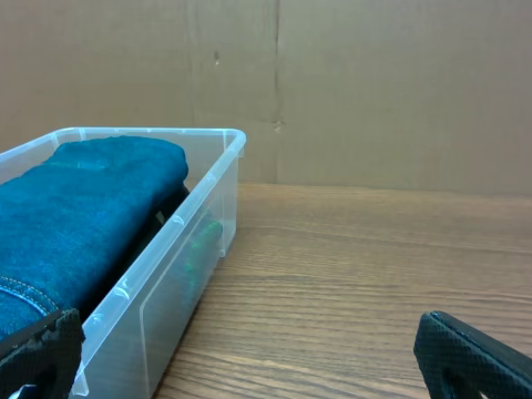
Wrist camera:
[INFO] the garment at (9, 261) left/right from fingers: Left: 160 millimetres.
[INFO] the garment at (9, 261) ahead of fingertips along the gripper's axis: 126 millimetres.
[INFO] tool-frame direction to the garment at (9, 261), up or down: Down.
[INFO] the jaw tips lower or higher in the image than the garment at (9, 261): Lower.
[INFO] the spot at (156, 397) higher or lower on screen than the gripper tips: Lower.
